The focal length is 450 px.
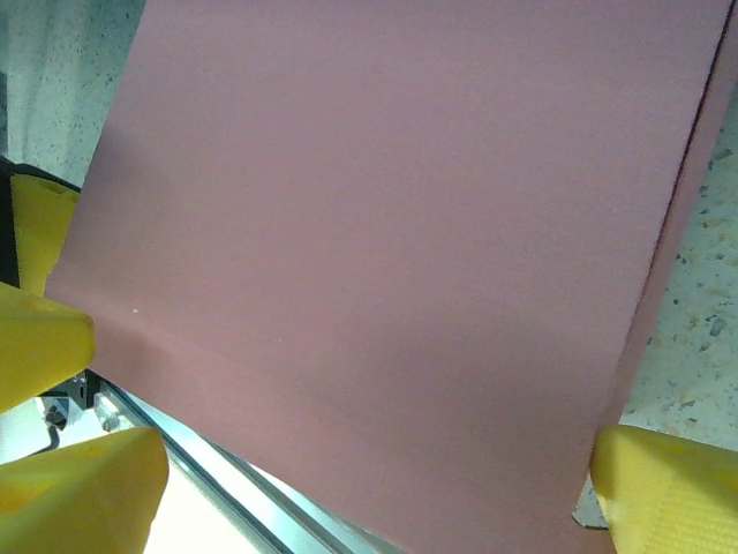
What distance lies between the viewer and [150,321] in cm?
14.7

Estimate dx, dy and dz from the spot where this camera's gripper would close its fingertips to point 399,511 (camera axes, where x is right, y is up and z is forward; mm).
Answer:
(6, -20, 15)

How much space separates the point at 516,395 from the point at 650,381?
61mm

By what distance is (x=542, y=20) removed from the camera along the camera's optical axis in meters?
0.107

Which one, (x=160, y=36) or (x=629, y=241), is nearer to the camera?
(x=629, y=241)

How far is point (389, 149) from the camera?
11.9 centimetres

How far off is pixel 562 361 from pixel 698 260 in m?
0.060

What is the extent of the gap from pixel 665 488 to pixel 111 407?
391mm

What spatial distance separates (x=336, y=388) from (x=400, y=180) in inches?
2.21

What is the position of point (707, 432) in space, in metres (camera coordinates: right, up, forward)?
(0.095, -0.042, 0.126)

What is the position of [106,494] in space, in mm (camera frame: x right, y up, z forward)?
(-44, -35, 74)

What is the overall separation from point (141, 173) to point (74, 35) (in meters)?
0.279

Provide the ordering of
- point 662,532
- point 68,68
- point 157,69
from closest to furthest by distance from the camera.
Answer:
point 662,532 → point 157,69 → point 68,68

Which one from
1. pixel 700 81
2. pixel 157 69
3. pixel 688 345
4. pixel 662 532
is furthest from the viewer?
pixel 157 69

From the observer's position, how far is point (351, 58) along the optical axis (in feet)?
0.415

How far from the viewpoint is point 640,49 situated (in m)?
0.098

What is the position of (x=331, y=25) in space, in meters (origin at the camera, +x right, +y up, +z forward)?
(-0.011, 0.074, 0.131)

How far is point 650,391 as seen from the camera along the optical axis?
13.3 centimetres

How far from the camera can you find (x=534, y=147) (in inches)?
4.10

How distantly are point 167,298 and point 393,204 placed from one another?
0.081 metres

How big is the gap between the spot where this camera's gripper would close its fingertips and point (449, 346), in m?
0.029

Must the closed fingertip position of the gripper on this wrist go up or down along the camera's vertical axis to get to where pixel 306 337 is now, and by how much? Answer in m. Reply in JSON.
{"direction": "up", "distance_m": 0.019}

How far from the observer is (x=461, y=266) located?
10.8 cm

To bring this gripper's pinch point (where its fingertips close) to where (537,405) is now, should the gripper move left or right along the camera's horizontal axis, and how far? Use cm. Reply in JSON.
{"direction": "right", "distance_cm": 3.5}

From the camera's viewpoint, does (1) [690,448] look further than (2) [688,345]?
No

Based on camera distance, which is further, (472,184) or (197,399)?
(197,399)

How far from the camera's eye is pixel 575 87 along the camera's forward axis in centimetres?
10.2
